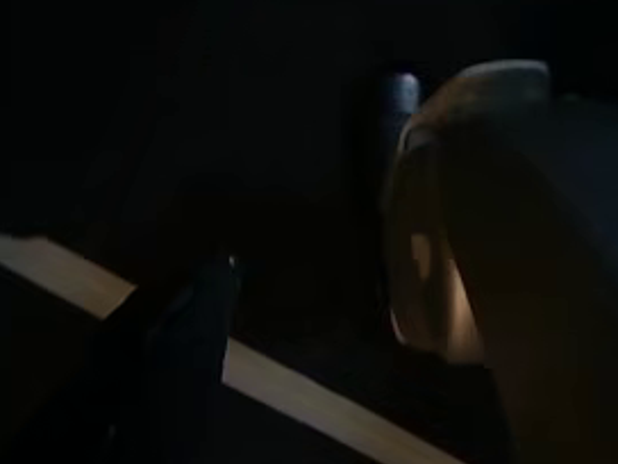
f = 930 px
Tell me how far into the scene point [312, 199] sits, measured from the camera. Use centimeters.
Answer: It's roughly 65.6 centimeters from the lens.
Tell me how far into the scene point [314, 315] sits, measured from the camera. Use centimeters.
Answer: It's roughly 66.7 centimeters from the lens.
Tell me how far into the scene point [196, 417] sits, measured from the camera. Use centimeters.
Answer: It's roughly 10.3 centimeters from the lens.
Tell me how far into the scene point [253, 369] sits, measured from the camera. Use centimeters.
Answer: It's roughly 67.4 centimeters from the lens.
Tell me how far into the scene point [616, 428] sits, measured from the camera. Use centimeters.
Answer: It's roughly 11.1 centimeters from the lens.
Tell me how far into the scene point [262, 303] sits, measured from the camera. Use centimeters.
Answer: It's roughly 66.7 centimeters from the lens.
